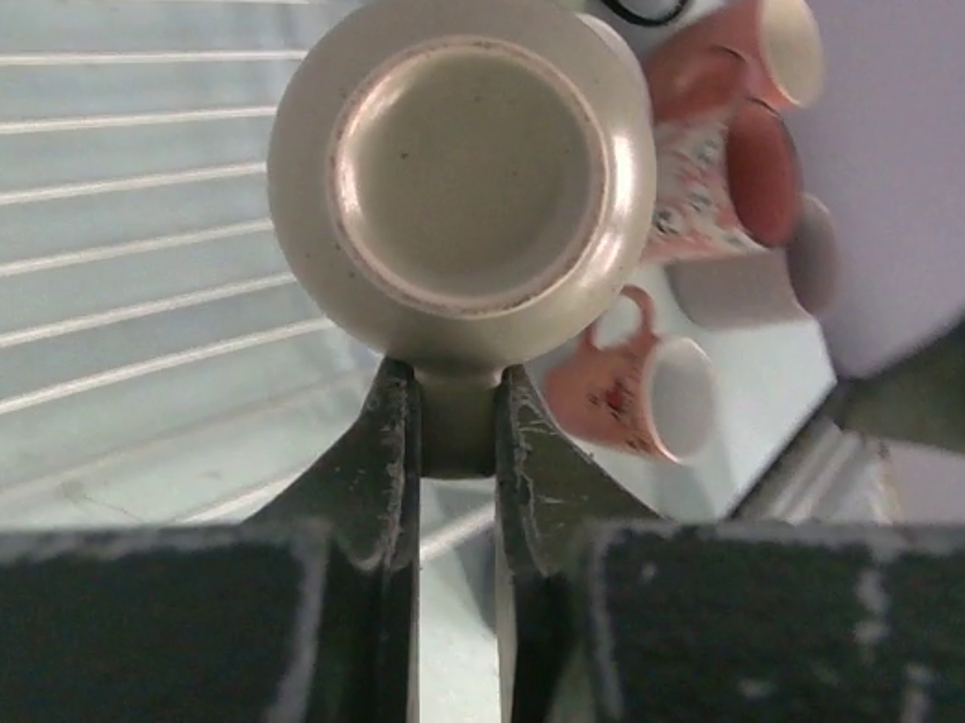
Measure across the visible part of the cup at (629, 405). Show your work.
True span ≈ 7.9 cm
Endpoints: (595, 443), (690, 339)
Span in pixels = √((690 − 595)² + (443 − 339)²) = 141 px
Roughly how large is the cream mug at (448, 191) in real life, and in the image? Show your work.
True span ≈ 5.5 cm
Endpoints: (348, 331), (575, 16)
Span in pixels = √((575 − 348)² + (331 − 16)²) = 388 px
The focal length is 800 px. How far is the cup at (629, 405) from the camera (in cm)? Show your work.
Depth = focal length × true span ÷ span in pixels = 800 × 7.9 ÷ 141 = 44.8 cm
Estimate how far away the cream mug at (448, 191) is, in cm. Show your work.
Depth = focal length × true span ÷ span in pixels = 800 × 5.5 ÷ 388 = 11.3 cm
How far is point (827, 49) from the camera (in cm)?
68.0
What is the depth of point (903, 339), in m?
0.741
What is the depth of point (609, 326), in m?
0.536
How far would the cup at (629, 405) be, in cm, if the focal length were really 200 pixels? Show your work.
Depth = focal length × true span ÷ span in pixels = 200 × 7.9 ÷ 141 = 11.2 cm
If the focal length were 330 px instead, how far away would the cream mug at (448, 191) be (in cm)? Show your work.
Depth = focal length × true span ÷ span in pixels = 330 × 5.5 ÷ 388 = 4.7 cm
